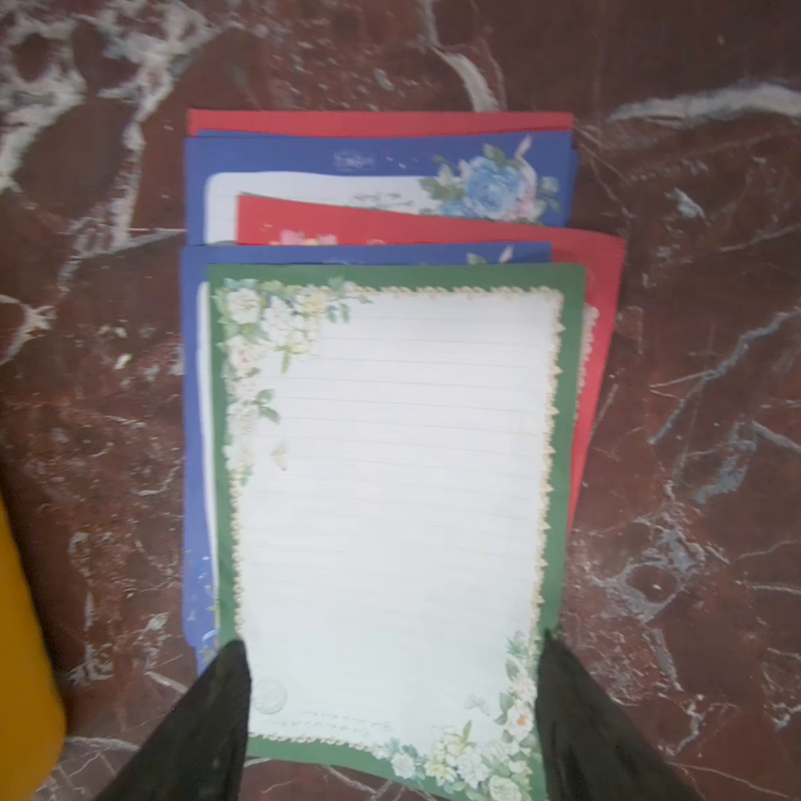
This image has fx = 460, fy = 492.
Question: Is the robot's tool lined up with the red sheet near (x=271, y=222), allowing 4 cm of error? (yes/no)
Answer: no

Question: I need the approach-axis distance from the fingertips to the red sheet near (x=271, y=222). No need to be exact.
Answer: 16 cm

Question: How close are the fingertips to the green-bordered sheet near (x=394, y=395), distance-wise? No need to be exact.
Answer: 13 cm

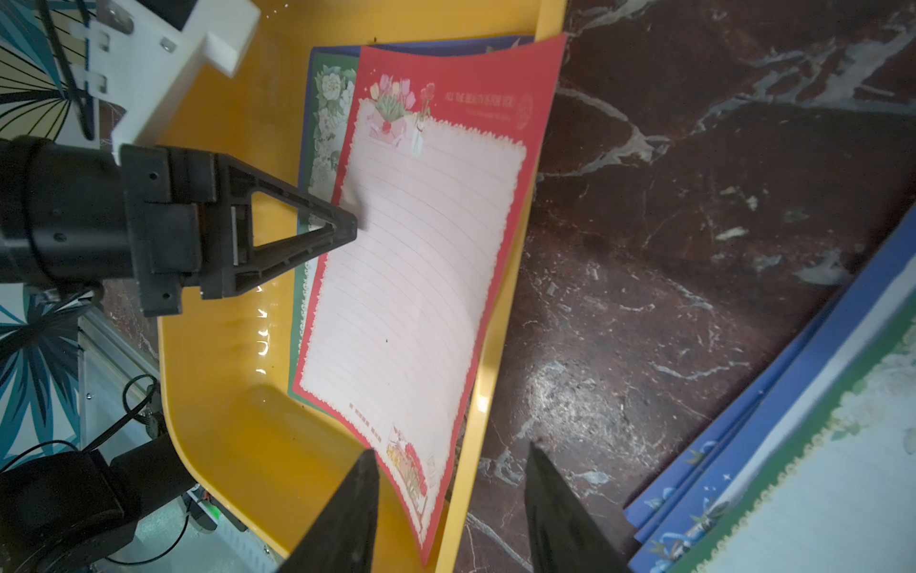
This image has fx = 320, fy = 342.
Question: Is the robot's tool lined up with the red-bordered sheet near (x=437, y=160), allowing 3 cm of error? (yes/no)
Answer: no

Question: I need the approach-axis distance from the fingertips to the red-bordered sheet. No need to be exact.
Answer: 12 cm

